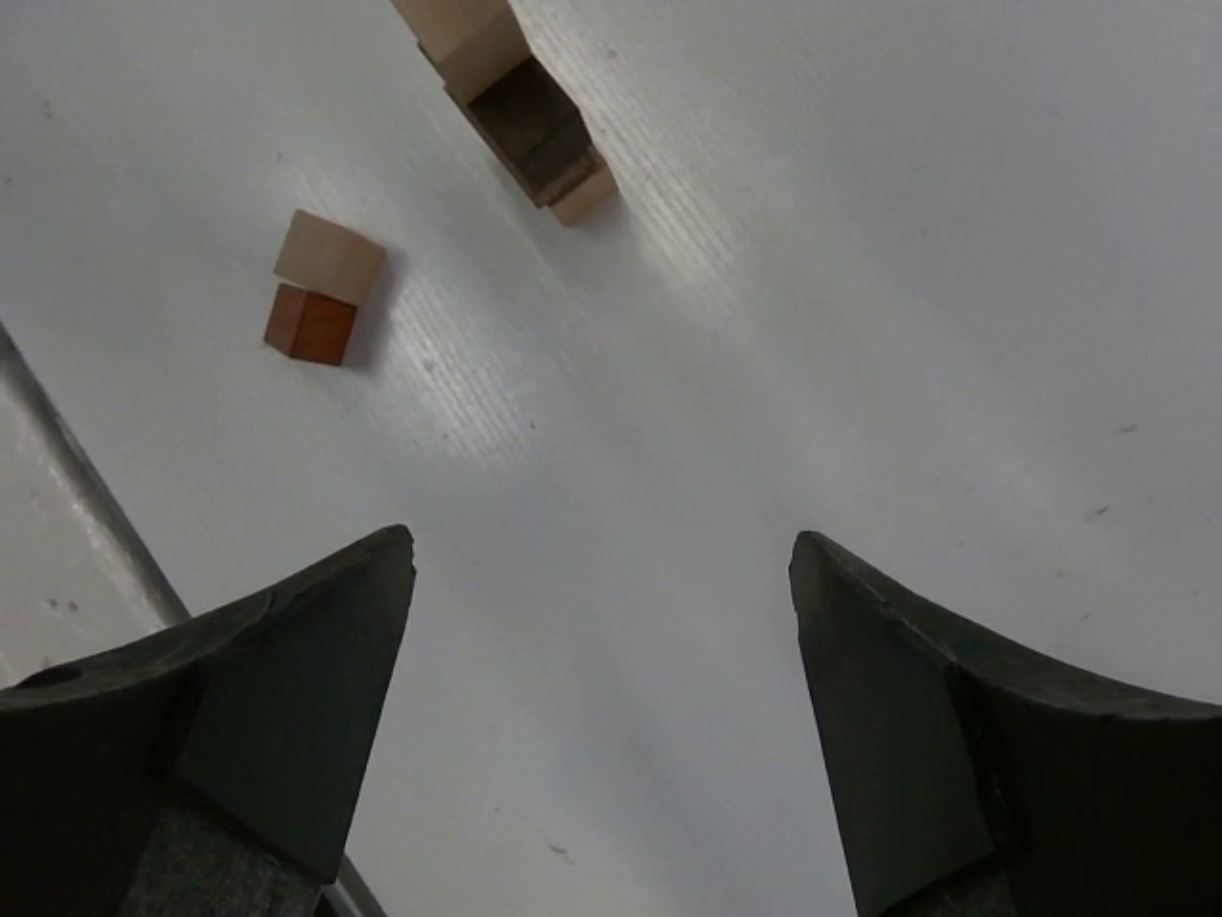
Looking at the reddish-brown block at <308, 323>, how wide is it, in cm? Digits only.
3.6

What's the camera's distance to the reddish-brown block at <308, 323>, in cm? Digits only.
31.5

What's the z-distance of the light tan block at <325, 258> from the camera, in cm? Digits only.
31.9

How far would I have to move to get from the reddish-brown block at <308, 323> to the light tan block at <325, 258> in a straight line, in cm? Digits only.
2.9

